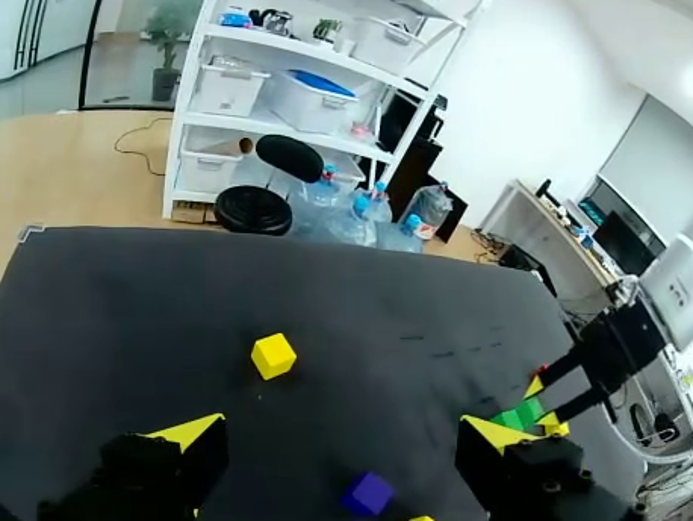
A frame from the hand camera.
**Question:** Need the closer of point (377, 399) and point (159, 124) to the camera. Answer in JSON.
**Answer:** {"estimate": "point (377, 399)"}

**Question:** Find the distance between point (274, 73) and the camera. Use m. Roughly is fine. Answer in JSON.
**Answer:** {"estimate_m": 1.4}

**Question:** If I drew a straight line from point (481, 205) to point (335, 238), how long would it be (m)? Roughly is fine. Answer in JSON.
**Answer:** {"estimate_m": 1.9}

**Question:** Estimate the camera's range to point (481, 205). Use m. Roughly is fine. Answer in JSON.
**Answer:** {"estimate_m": 2.7}

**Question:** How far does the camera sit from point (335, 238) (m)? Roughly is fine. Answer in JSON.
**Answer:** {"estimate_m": 1.3}

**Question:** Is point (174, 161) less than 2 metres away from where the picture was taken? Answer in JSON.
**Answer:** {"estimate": true}

